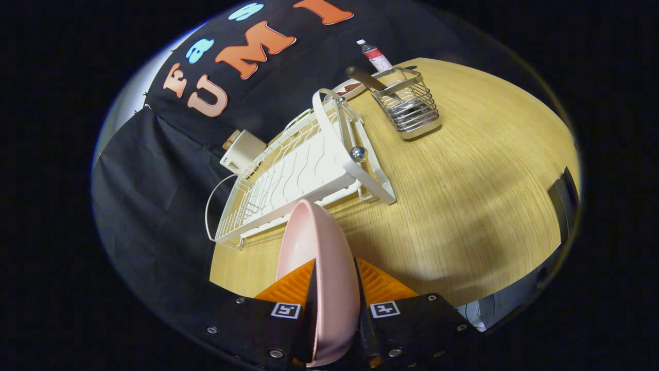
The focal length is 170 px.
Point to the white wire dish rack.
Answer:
[298,174]

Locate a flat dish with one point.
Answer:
(349,89)

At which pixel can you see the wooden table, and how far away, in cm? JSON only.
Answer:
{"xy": [463, 196], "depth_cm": 14.2}

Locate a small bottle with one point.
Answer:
(375,53)

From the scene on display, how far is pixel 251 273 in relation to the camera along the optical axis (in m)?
0.323

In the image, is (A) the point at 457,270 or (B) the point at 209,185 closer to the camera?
(A) the point at 457,270

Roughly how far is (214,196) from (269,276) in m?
0.915

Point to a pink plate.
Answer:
(318,258)

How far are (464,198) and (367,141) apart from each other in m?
0.185

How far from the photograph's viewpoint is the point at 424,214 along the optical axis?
0.539 feet

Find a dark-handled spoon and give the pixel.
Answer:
(368, 80)

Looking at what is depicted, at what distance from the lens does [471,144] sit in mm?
153

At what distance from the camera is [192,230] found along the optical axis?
745mm

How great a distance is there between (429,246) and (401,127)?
178 mm

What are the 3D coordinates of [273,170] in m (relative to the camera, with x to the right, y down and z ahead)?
(-0.185, -0.073, 0.480)

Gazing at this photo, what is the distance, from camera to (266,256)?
31.3 cm

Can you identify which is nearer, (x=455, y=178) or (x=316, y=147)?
(x=455, y=178)

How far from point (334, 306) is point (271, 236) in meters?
0.303

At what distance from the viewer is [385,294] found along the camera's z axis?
0.080 m

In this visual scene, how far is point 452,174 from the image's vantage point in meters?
0.160

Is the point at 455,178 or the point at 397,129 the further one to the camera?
the point at 397,129

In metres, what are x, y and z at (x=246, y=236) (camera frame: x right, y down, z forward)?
(-0.243, 0.141, 0.408)

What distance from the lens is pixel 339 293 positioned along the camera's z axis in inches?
2.96
